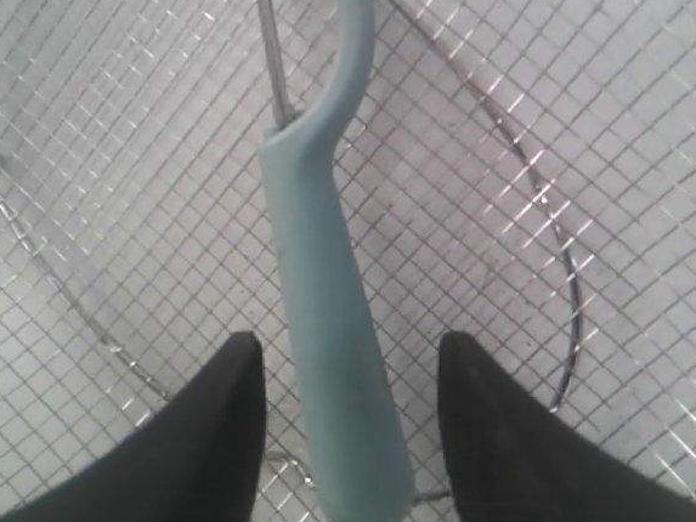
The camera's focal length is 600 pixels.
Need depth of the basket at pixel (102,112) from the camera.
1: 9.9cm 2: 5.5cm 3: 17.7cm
3

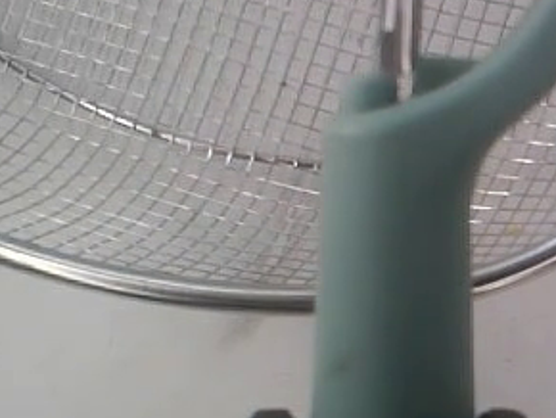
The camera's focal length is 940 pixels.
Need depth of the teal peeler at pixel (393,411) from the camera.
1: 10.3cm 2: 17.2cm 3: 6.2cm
1

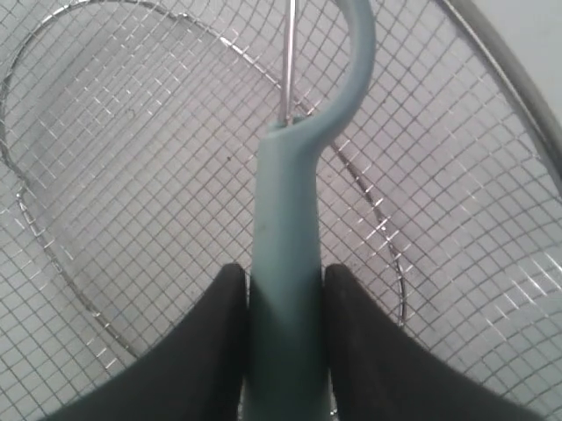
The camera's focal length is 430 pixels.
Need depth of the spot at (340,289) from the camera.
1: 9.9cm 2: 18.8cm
1

